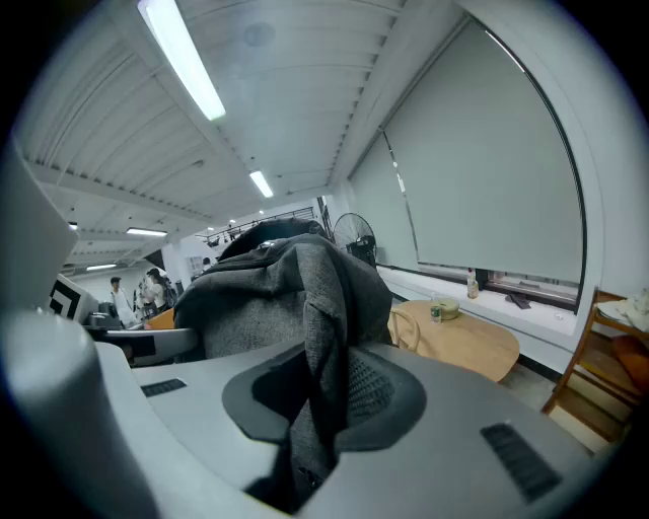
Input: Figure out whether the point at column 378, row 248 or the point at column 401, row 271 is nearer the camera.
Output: Looks like the point at column 401, row 271.
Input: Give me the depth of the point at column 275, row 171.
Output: I'd estimate 3.30 meters.
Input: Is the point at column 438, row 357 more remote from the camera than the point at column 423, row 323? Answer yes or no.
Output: No.
